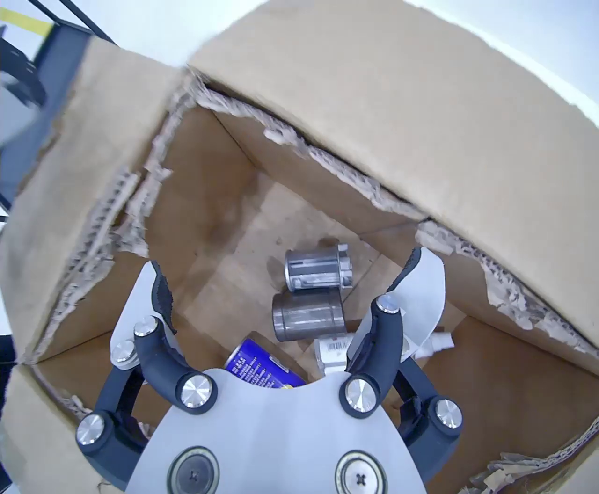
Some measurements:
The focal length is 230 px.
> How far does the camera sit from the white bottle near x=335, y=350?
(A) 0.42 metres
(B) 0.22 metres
B
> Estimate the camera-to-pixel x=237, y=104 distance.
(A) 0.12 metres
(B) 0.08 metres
A
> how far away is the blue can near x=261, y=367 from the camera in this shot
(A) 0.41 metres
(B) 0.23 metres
B
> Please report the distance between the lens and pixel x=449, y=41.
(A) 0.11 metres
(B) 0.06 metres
A
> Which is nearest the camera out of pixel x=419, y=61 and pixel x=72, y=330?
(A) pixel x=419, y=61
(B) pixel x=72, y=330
A
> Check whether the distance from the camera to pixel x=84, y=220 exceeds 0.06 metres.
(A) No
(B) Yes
B
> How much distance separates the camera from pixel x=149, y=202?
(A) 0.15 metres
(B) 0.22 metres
A
